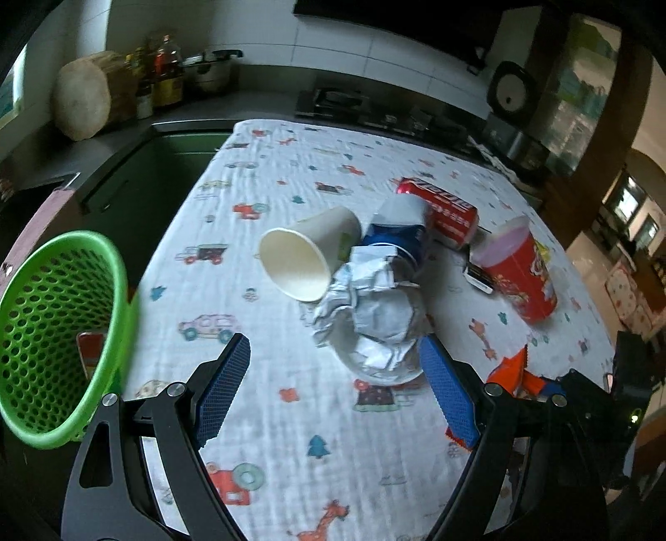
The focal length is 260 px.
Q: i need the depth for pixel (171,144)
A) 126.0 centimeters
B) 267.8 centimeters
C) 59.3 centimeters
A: C
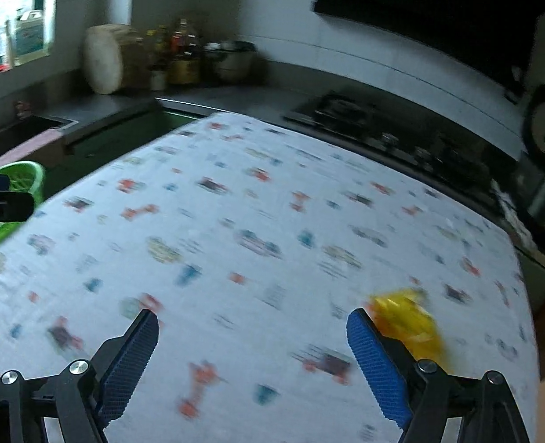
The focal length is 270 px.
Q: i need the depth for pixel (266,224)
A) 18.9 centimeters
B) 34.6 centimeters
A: B
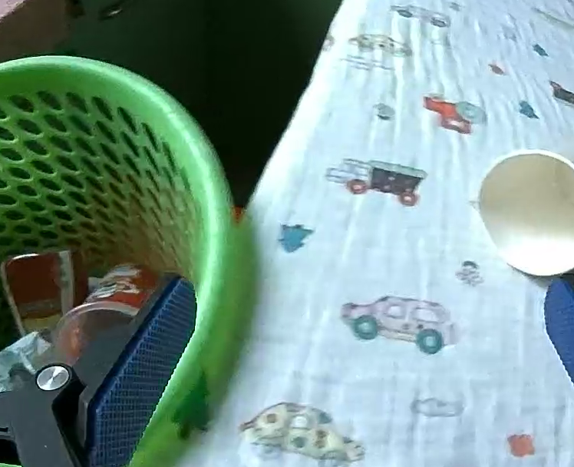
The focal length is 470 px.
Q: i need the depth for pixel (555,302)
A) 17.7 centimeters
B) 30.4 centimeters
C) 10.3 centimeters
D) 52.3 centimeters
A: C
